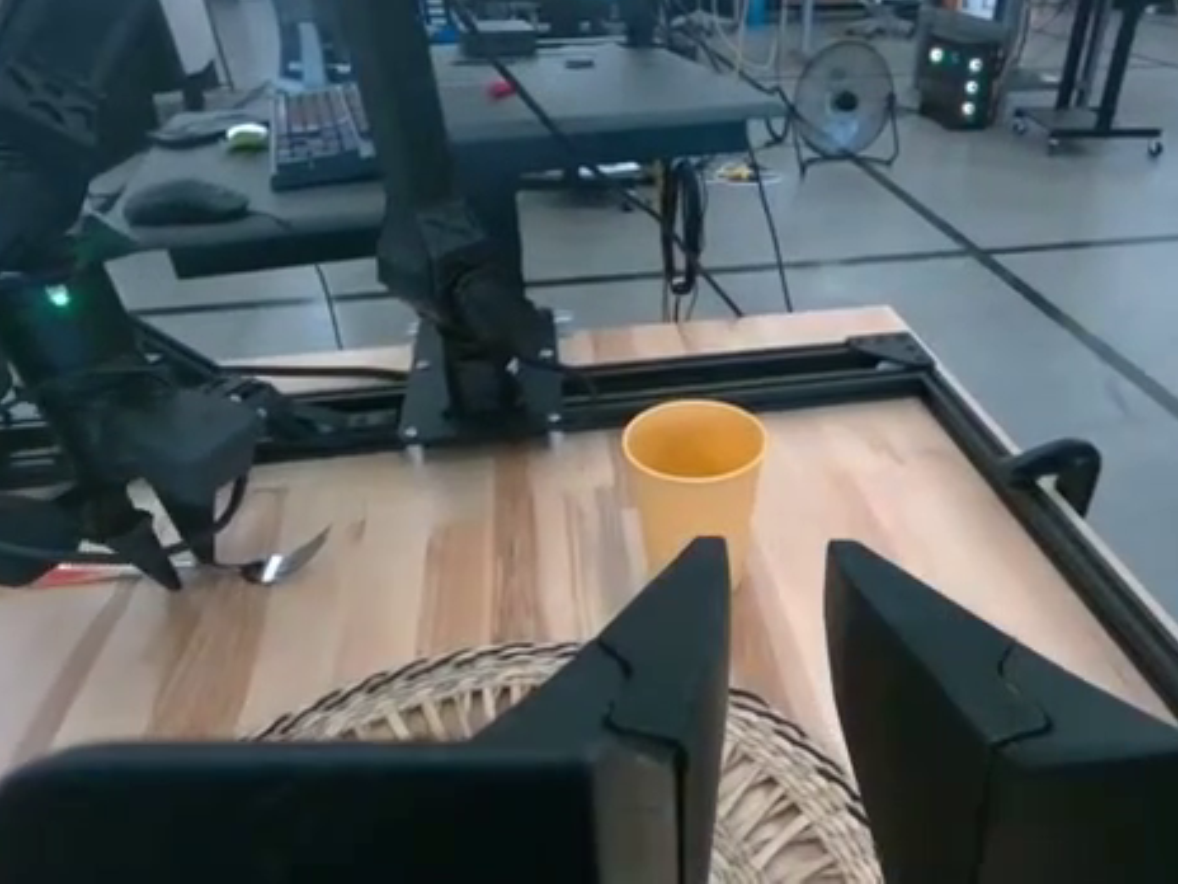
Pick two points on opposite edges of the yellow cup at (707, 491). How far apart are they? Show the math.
True span ≈ 6.8 cm
Opposite edges: (631, 479), (754, 499)
Span in pixels = √((754 − 631)² + (499 − 479)²) = 125 px
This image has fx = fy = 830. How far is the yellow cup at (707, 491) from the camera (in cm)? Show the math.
Distance = focal length × true span / span in pixels = 830 × 6.8 / 125 = 45.2 cm
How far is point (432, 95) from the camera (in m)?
0.534
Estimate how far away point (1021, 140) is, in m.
4.781
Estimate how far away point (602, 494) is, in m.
0.595
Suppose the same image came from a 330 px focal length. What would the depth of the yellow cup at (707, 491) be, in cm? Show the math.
Distance = focal length × true span / span in pixels = 330 × 6.8 / 125 = 18.0 cm
